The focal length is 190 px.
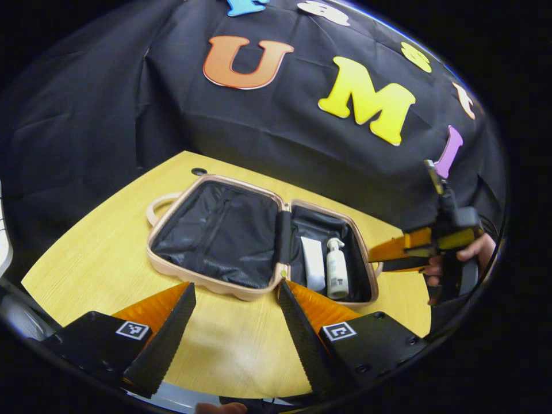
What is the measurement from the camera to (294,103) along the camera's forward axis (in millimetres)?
503

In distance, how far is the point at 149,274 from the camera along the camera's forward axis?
0.728 ft

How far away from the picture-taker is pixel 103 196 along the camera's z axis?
48.9cm

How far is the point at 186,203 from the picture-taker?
0.314 metres

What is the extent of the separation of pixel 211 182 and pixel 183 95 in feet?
1.396

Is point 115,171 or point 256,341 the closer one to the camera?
point 256,341

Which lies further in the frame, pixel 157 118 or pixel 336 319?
pixel 157 118

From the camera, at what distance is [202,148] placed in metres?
0.616

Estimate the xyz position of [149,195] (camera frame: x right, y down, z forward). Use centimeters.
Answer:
(-29.8, -3.2, 35.9)

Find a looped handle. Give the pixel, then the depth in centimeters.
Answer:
[156,204], 31.2 centimeters

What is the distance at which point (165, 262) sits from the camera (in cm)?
21.0

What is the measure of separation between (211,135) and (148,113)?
0.293 m

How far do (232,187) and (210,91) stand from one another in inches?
16.28

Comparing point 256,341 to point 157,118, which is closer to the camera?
point 256,341

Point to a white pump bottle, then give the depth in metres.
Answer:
[336, 269], 0.362 metres

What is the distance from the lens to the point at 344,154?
59.0 cm

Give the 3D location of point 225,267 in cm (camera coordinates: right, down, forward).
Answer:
(-7.4, 10.5, 25.8)

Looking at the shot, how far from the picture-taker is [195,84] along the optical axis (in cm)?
45.4

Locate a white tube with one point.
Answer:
[314, 263]

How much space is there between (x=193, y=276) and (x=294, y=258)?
0.715 ft
